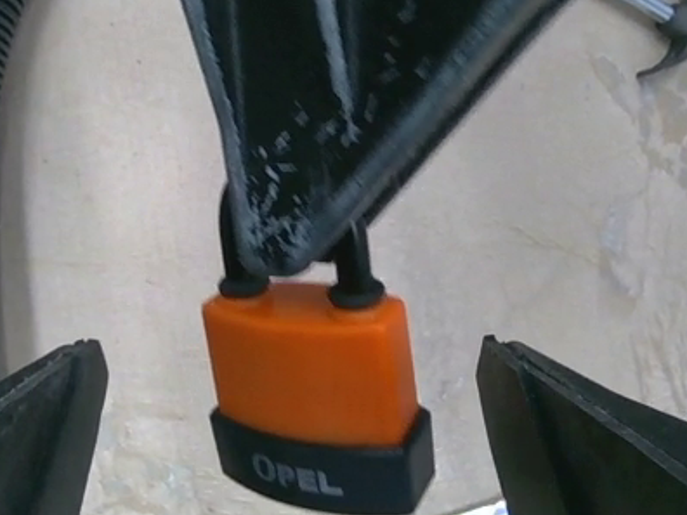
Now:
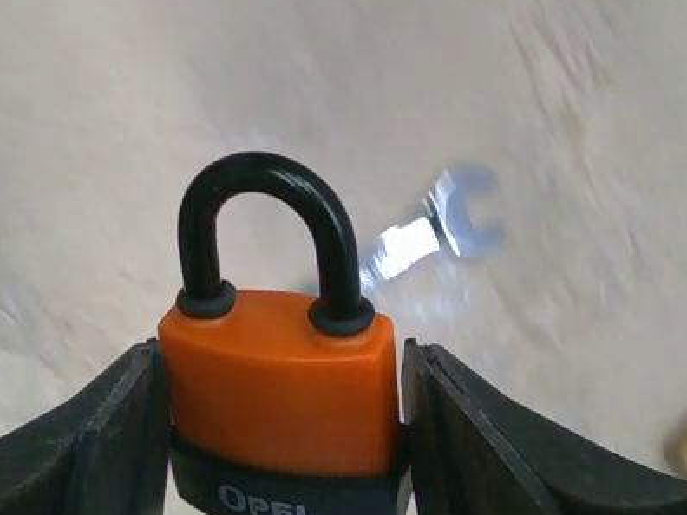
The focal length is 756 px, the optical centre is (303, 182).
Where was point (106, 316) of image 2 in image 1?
[243, 510]
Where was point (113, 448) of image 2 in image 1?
on the gripper
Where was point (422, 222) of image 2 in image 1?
hidden
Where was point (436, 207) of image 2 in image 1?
hidden
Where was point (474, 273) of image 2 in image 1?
out of view
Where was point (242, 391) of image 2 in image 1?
moved
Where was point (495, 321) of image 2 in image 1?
out of view
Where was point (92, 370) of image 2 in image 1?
out of view
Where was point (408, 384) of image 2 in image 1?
on the gripper
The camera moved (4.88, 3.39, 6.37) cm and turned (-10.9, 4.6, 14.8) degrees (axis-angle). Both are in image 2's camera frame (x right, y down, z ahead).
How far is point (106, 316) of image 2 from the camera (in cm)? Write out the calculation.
Same point in image 1: (243, 510)
Lens distortion: small
With the camera's turn undone = (243, 510) rotated by (10.9, -4.6, -14.8) degrees = (251, 365)
Parallax in x = 251 - 106 = 145 px
Pixels from centre = 251 - 303 = -52 px
Depth = (focal length × move right - pixels from centre × move ahead) / parallax = (756 × 4.88 - (-52) × 6.37) / 145 = (3689.28 - (-331.24)) / 145 = 4020.52 / 145 = 27.7 cm
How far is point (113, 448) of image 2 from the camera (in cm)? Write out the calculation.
Same point in image 1: it moves with the camera, so can't triangulate
Depth by eye ≈ 9.1 cm
